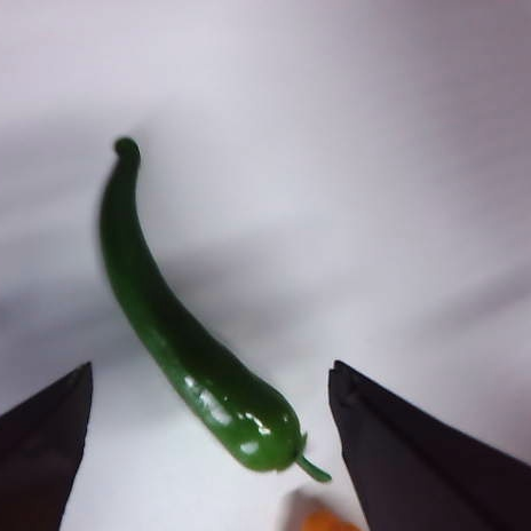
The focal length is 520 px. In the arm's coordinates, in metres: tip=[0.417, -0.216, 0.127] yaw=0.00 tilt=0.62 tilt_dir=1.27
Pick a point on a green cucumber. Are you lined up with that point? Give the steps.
Green cucumber: at (182, 326)
Where the gripper would land if lowered vertically: (169, 388)
Error right in the picture: about 0.004 m
Error up in the picture: about 0.025 m
Picture right, in the arm's axes = (cos(yaw), sin(yaw)) = (cos(0.00), sin(0.00)) = (1.000, 0.000)
Picture up, in the arm's axes = (-sin(yaw), cos(yaw)) = (0.000, 1.000)
Move = error right * picture right + error up * picture up = 0.004 * (1.000, 0.000) + 0.025 * (0.000, 1.000) = (0.004, 0.025) m
New position = tip + move = (0.417, -0.216) + (0.004, 0.025) = (0.421, -0.191) m
Length of the move = sqrt(0.004^2 + 0.025^2) = 0.025 m
Lined up (within 0.02 m)? 0.025 >= 0.02, so no
